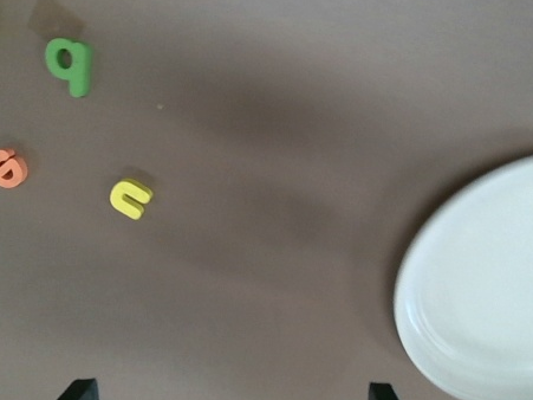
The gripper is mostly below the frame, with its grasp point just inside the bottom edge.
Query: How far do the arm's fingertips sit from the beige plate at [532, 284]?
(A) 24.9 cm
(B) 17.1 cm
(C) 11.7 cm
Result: A
